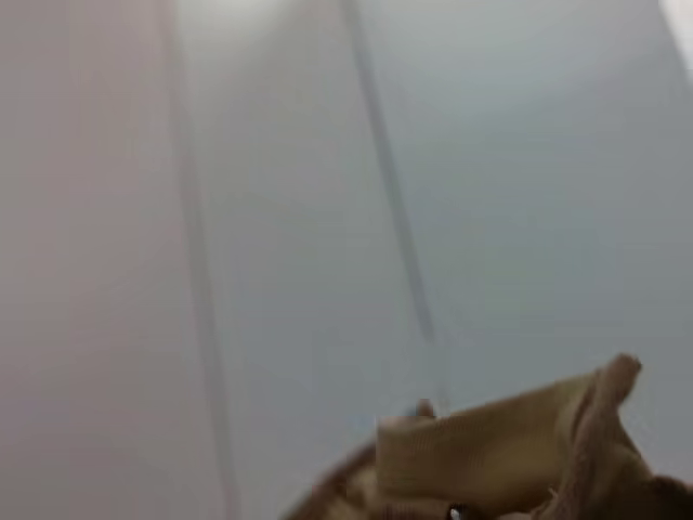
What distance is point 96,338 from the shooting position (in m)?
0.550

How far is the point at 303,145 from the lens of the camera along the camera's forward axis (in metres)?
0.807

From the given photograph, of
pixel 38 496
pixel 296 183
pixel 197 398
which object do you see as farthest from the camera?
pixel 296 183

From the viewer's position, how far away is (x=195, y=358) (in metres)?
0.588

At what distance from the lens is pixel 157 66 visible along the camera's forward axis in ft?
2.267

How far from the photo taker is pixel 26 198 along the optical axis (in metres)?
0.570

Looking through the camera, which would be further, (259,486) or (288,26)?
(288,26)

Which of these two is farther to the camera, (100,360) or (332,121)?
(332,121)

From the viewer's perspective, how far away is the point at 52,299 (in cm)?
54.8

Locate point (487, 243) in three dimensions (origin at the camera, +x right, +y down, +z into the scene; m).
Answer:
(0.200, -0.027, 0.890)

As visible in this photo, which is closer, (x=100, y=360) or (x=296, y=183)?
(x=100, y=360)

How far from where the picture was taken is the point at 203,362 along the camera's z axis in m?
0.587

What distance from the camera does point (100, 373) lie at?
540 mm

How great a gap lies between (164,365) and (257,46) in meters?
0.419

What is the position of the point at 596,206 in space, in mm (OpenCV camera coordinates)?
(315, -70, 817)

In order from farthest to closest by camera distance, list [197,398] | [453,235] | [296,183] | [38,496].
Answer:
[453,235], [296,183], [197,398], [38,496]

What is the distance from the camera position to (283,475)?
1.979ft

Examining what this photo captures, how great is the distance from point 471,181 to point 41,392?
2.030ft

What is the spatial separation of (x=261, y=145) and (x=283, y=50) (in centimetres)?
15.3

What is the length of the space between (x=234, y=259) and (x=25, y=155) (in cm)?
20.6

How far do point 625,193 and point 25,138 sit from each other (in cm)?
65.6

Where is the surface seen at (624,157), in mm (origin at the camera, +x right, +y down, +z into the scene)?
(345, -128, 807)

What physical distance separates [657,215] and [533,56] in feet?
0.913
